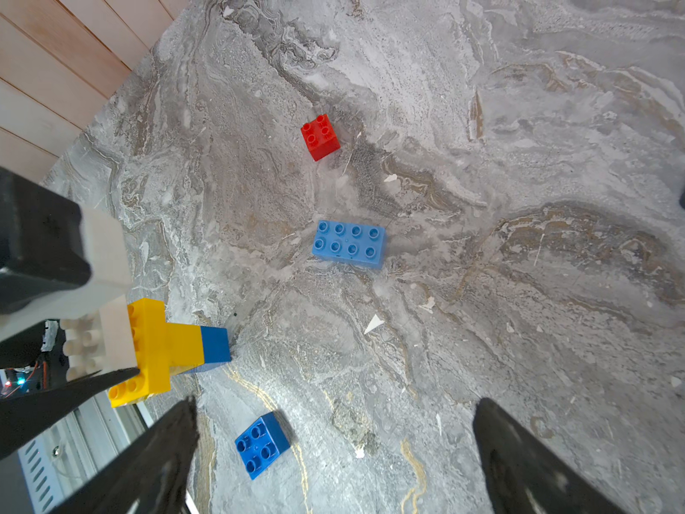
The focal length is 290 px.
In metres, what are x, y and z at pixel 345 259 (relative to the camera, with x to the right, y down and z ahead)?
(0.002, 0.002, 0.263)

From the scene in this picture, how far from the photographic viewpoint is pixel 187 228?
0.350 meters

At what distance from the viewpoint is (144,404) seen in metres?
0.302

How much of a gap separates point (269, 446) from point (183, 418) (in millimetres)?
182

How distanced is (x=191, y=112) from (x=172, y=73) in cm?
9.9

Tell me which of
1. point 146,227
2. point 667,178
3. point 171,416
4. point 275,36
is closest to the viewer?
point 171,416

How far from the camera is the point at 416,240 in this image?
26.8 cm

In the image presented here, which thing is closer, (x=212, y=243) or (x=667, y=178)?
(x=667, y=178)

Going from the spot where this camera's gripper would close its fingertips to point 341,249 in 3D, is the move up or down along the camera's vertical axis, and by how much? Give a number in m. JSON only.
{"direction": "up", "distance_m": 0.056}

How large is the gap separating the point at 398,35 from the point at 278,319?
33.0 cm

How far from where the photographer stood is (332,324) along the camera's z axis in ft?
0.883

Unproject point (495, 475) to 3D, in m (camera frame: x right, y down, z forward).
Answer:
(0.044, 0.059, 0.085)

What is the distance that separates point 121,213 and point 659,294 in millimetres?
568

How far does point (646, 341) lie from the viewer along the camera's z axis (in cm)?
20.5

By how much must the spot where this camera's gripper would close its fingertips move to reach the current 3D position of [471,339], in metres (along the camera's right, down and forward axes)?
(0.105, 0.013, 0.139)

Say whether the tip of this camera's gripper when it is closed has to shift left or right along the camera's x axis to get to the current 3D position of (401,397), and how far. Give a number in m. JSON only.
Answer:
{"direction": "right", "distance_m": 0.049}

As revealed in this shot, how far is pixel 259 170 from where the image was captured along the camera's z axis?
34.1 cm

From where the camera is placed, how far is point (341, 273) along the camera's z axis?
0.280 meters

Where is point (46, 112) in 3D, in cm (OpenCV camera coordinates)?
(-49.8, -22.7, 46.8)

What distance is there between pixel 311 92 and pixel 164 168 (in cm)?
22.5

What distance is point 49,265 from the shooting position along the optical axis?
0.085 metres

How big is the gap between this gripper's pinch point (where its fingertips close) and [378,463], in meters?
0.172

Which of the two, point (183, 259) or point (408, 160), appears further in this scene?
point (183, 259)

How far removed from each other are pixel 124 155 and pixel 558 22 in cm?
56.4

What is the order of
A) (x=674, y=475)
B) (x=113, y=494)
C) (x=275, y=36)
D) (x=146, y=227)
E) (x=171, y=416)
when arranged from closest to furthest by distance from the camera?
(x=113, y=494)
(x=171, y=416)
(x=674, y=475)
(x=146, y=227)
(x=275, y=36)

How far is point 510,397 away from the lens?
218 mm

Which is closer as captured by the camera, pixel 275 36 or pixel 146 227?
pixel 146 227
